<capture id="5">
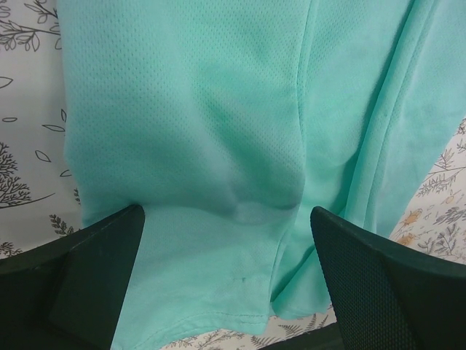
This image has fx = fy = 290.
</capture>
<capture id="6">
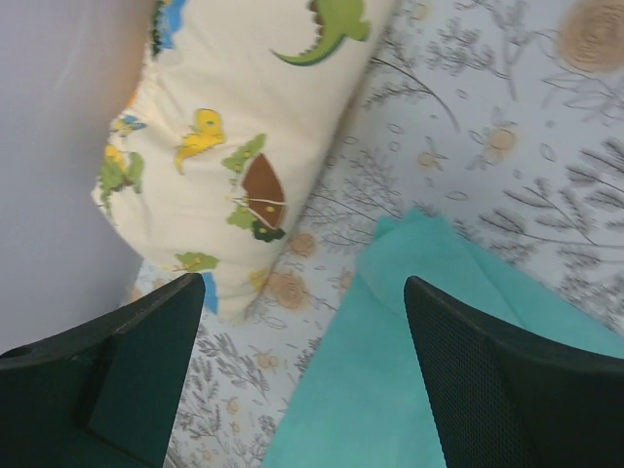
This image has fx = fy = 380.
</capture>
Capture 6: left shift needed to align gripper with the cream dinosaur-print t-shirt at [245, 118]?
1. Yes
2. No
1. Yes
